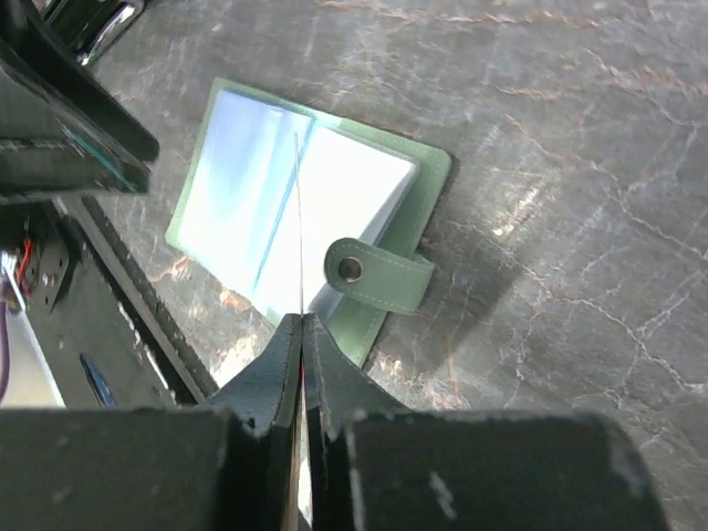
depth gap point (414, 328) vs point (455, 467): 7 in.
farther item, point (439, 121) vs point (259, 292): Point (259, 292).
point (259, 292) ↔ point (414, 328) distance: 3 in.
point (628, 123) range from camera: 6 in.
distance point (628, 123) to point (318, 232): 5 in.
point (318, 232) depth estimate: 9 in.
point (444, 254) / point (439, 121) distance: 2 in.
